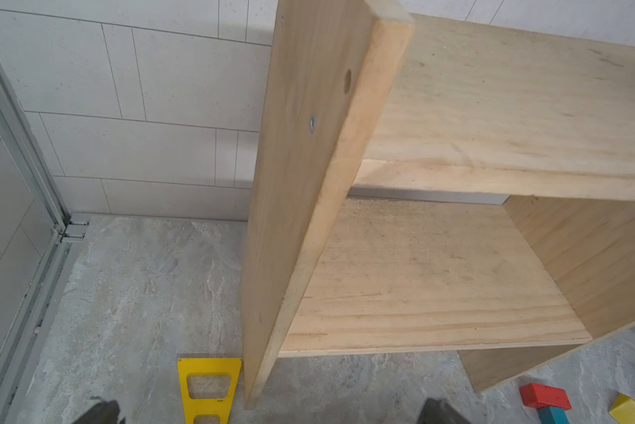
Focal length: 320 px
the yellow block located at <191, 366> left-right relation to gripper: left
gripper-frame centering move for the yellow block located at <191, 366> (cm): 12.0 left; 29.5 down
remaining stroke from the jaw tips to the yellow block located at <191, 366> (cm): 27.8
